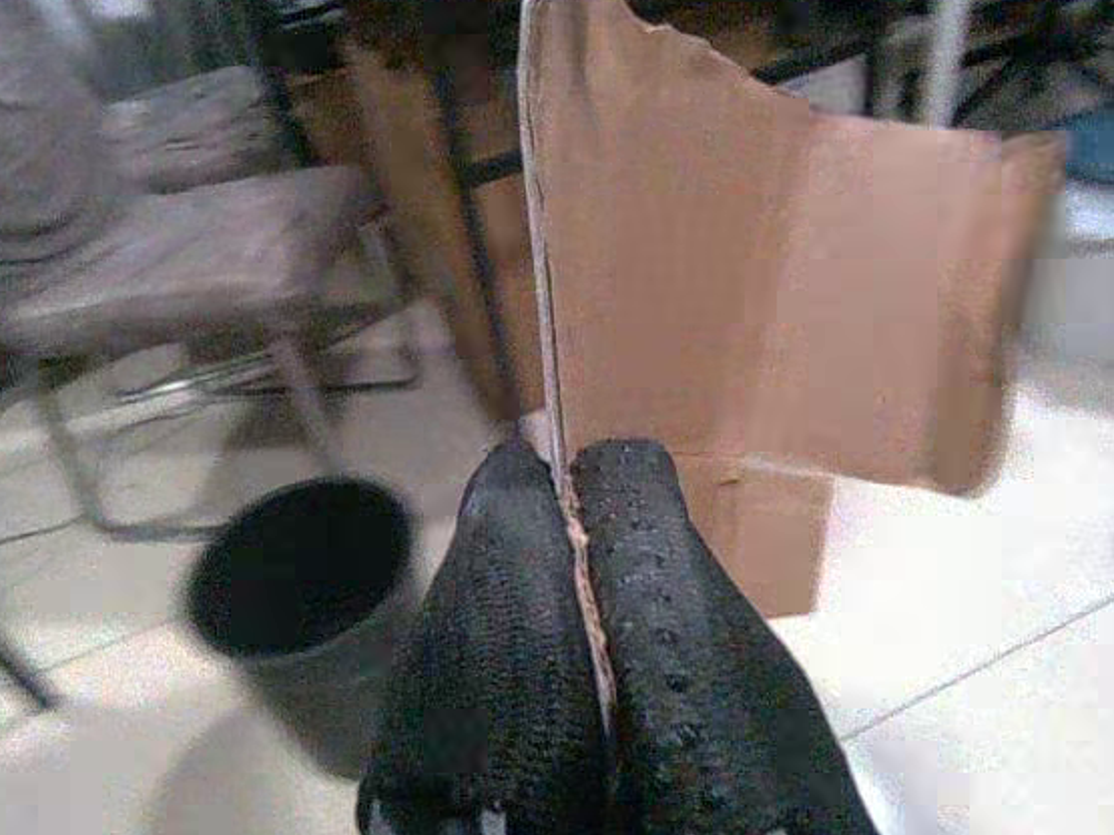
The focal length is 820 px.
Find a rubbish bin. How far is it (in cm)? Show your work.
Position in the image: (342, 548)
Edges: (268, 702), (343, 478)
Size in the image = sqrt((343 - 268)**2 + (702 - 478)**2) = 236 px
True size ~ 24.3 cm
Distance from the camera = focal length * true size / size in the image = 820 * 24.3 / 236 = 84.4 cm
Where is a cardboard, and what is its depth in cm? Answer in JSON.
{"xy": [775, 280], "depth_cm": 17.6}
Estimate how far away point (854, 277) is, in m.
0.18
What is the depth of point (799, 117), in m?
0.17
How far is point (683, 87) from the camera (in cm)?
14.5
